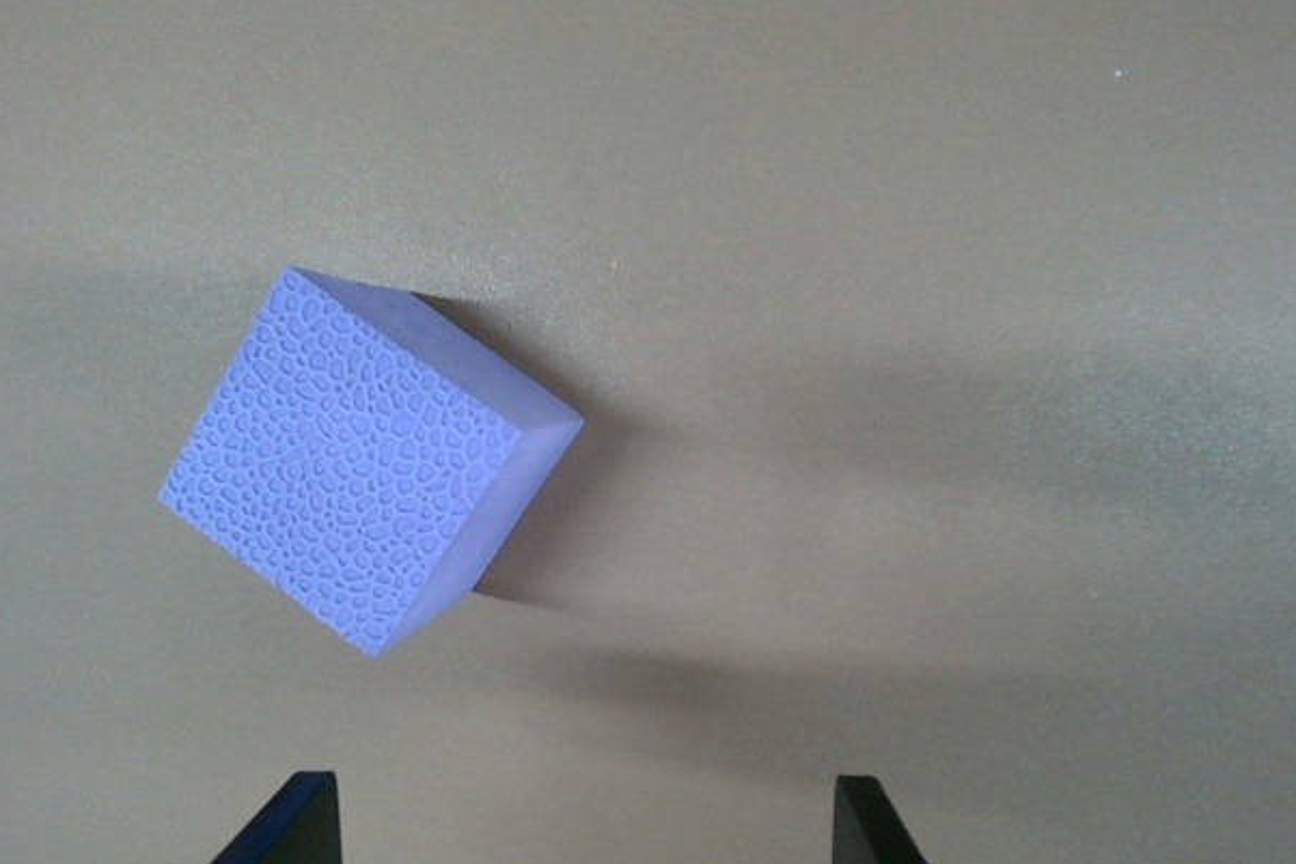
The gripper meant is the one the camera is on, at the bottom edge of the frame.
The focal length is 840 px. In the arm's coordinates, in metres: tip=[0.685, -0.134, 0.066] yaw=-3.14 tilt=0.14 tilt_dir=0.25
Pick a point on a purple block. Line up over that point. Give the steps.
Purple block: at (365, 455)
Spot straight below the gripper: (635, 699)
Offset right in the picture ≈ -0.046 m
Offset up in the picture ≈ 0.072 m
Picture right, in the arm's axes = (cos(yaw), sin(yaw)) = (cos(-3.14), sin(-3.14)) = (-1.000, -0.002)
Picture up, in the arm's axes = (-sin(yaw), cos(yaw)) = (0.002, -1.000)
Move = offset right × picture right + offset up × picture up = -0.046 × (-1.000, -0.002) + 0.072 × (0.002, -1.000) = (0.046, -0.072) m
Goal = tip + move = (0.685, -0.134) + (0.046, -0.072) = (0.731, -0.206) m
Length of the move = √(0.046² + (-0.072)²) = 0.085 m
Lined up before moving (within 0.02 m)? 0.085 ≥ 0.02, so no
